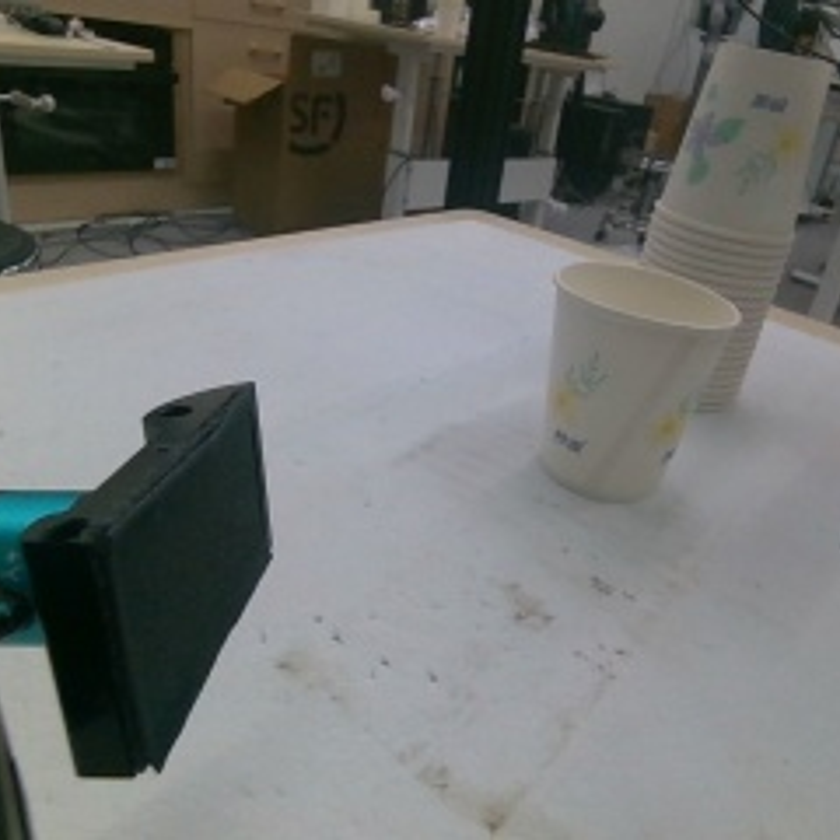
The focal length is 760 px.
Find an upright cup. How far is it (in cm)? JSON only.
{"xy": [631, 400], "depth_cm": 28.4}
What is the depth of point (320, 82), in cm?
241.8
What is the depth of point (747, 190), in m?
0.355
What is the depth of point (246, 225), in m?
2.666
